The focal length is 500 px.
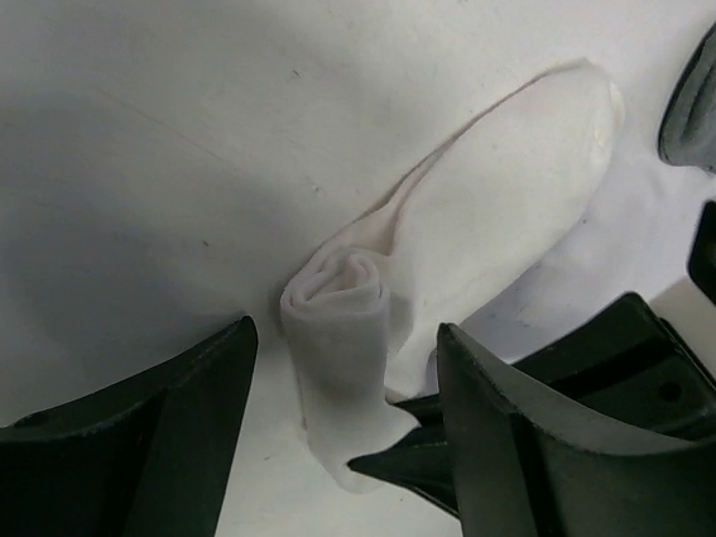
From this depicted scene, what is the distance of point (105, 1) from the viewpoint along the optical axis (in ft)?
0.300

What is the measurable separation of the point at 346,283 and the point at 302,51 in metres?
0.067

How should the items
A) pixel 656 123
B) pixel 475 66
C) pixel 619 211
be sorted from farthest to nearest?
pixel 619 211
pixel 656 123
pixel 475 66

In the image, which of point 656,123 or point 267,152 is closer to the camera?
point 267,152

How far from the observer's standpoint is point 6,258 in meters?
0.100

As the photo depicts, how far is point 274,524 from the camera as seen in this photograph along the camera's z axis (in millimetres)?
212

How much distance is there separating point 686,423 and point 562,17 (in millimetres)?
147

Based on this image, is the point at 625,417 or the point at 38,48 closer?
the point at 38,48

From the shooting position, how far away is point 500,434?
0.081 meters

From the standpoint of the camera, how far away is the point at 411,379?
0.217 metres

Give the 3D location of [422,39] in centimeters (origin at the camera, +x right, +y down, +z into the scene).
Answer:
(1.9, -6.6, 14.3)

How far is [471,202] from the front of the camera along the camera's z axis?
0.629 ft

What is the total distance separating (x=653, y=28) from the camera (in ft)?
0.740

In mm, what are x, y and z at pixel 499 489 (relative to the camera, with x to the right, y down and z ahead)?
(24, 37, 81)

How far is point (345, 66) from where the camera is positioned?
0.131 meters

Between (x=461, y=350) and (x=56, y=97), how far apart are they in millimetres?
99

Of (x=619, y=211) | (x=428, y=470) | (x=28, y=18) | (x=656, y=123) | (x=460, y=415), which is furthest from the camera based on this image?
(x=619, y=211)

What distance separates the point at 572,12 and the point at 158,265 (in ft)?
0.561

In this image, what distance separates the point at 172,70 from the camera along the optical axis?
4.10 inches

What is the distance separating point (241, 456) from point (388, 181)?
0.110 metres

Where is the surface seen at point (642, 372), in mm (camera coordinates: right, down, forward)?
(101, 37, 173)

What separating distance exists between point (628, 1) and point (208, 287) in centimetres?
20.2

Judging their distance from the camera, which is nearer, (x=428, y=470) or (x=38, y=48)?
(x=38, y=48)
